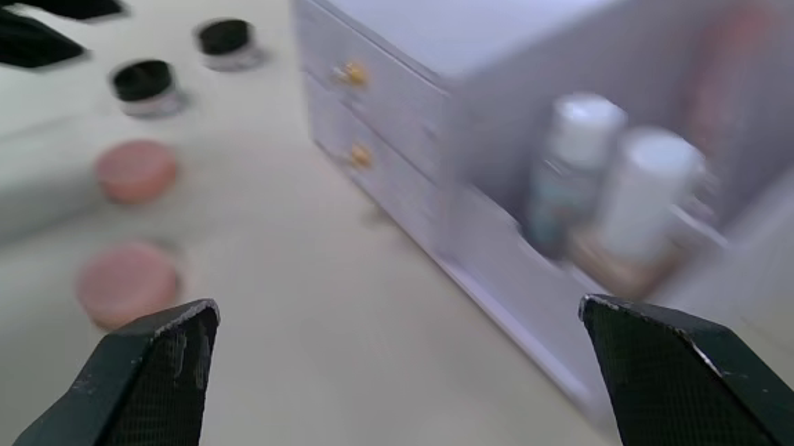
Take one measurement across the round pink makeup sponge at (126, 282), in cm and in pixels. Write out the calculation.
Actual span ≈ 5.4 cm
Opposite edges: (80, 302), (172, 264)
Apparent span = √((172 − 80)² + (302 − 264)²) = 100 px
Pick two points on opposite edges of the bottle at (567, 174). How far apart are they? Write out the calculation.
Actual span ≈ 2.7 cm
Opposite edges: (537, 163), (600, 186)
Apparent span = √((600 − 537)² + (186 − 163)²) = 67 px
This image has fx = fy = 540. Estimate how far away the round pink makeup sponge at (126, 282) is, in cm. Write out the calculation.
Distance from the camera = focal length × actual span / apparent span = 540 × 5.4 / 100 = 29.2 cm
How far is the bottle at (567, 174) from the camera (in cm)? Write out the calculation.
Distance from the camera = focal length × actual span / apparent span = 540 × 2.7 / 67 = 21.8 cm
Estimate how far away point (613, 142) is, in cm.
22.0
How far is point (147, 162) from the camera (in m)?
0.386
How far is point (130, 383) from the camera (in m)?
0.064
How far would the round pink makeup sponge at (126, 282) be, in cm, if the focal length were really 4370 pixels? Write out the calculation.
Distance from the camera = focal length × actual span / apparent span = 4370 × 5.4 / 100 = 236.0 cm
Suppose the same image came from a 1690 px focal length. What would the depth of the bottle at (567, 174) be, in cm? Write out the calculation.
Distance from the camera = focal length × actual span / apparent span = 1690 × 2.7 / 67 = 68.1 cm
